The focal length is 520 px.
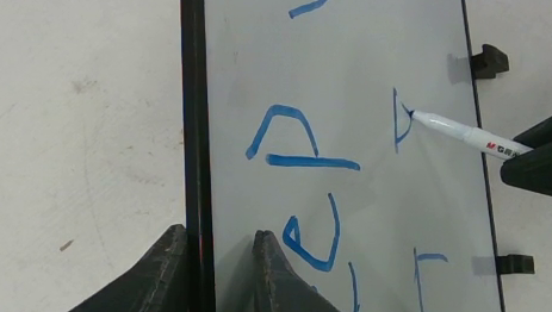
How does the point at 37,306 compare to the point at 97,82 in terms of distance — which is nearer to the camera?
the point at 37,306

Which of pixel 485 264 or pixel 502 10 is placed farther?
pixel 502 10

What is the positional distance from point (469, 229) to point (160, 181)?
0.729ft

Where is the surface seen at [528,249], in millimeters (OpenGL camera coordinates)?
(186, -69, -388)

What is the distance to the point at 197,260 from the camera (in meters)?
0.125

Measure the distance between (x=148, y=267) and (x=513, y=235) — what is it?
35.1 centimetres

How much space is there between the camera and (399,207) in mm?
237

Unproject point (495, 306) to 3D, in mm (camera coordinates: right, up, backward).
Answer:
(144, -100, -344)

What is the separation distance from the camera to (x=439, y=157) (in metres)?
0.298

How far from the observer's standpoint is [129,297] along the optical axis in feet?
0.292

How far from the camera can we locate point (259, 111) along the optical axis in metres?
0.161

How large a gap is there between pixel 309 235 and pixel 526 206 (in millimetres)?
285

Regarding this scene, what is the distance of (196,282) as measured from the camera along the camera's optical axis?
12.4 cm

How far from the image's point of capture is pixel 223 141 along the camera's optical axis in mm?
143

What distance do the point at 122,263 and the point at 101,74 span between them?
0.504 ft

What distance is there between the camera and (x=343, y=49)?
21.8 centimetres

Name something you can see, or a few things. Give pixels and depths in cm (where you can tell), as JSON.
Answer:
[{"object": "marker", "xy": [466, 135]}, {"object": "whiteboard", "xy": [335, 33], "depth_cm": 21.4}]

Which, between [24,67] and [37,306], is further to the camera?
[24,67]
